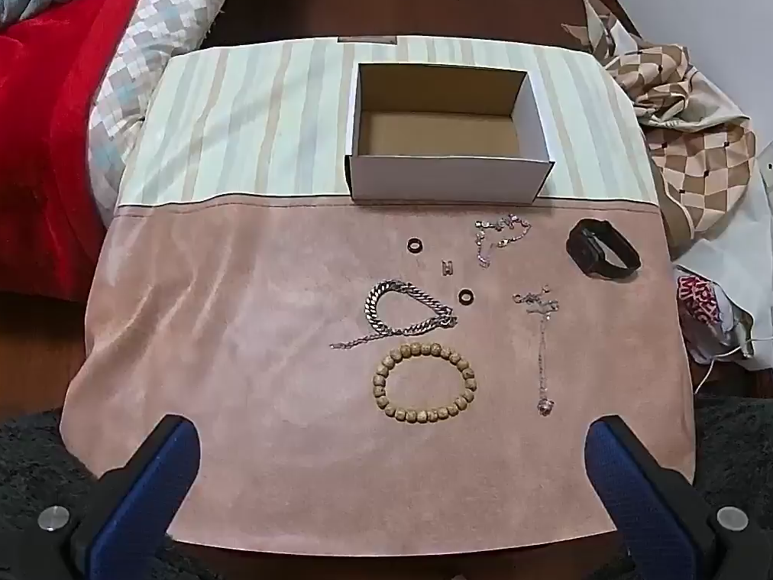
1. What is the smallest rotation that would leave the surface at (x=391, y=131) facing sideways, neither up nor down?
about 89 deg
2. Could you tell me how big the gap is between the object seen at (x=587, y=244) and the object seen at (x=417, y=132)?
about 1.8 in
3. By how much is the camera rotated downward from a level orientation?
about 69 deg
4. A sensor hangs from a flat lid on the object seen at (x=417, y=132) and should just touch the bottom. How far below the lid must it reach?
about 2.6 in
